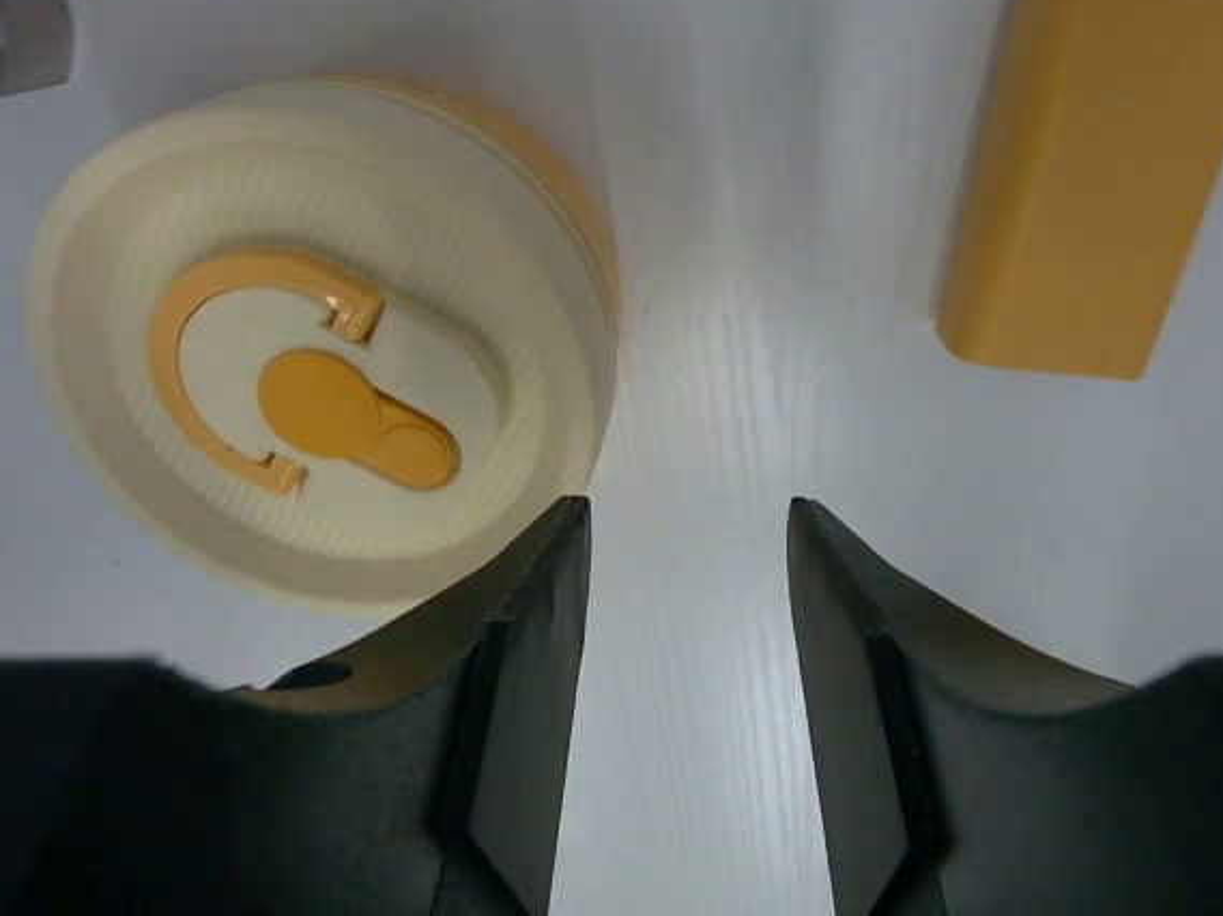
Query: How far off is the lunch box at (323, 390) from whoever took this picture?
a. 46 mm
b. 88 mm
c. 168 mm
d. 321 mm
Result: c
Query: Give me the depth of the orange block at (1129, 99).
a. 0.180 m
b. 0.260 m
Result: a
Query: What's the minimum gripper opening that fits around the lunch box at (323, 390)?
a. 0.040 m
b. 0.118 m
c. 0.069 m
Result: b
